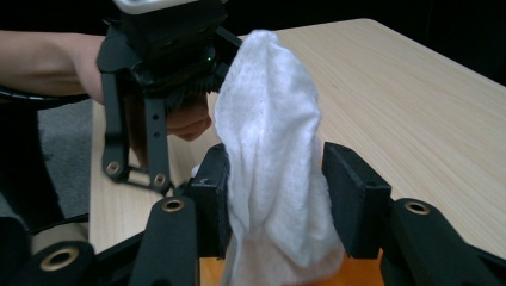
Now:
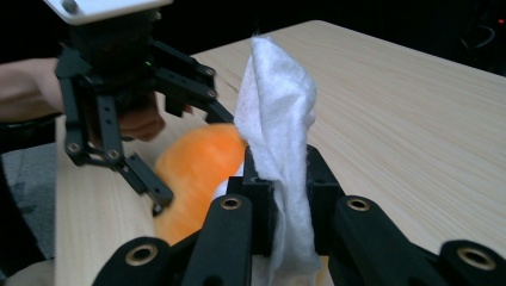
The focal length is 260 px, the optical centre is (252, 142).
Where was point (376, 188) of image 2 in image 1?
hidden
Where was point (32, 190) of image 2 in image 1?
[51, 139]
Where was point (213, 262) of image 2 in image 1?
on the gripper
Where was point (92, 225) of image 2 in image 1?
[126, 208]
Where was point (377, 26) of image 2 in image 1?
[423, 31]
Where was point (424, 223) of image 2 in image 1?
hidden
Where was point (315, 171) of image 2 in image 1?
on the gripper
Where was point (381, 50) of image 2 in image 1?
[436, 66]
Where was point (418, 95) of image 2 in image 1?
[474, 126]
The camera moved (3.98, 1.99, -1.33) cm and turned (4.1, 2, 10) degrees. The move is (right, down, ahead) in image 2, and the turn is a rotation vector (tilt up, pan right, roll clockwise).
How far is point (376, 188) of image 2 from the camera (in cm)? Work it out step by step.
In image 1: hidden, so can't triangulate
Depth: about 25.2 cm
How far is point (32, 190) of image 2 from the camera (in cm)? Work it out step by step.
In image 1: (51, 139)
Lens distortion: small
Without the rotation = (51, 139) rotated by (-4.1, -2, -10) degrees = (39, 195)
Shift in x = 39 - 32 = 7 px, too small to triangulate
Depth: about 120.6 cm
